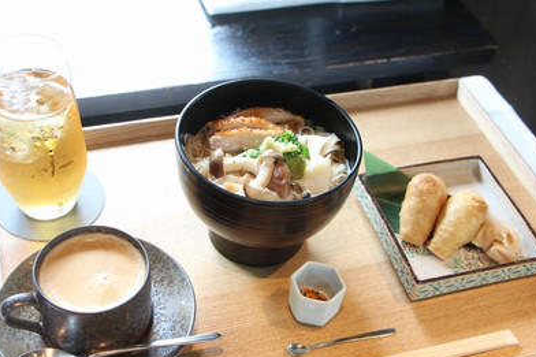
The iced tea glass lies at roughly 64.3 centimetres from the camera.
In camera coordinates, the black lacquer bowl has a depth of 61.8 centimetres.
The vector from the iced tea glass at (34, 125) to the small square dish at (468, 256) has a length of 34.0 centimetres.
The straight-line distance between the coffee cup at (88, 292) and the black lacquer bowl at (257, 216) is 12.2 centimetres.
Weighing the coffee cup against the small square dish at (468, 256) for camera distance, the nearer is the coffee cup.
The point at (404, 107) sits 86.5 centimetres from the camera.
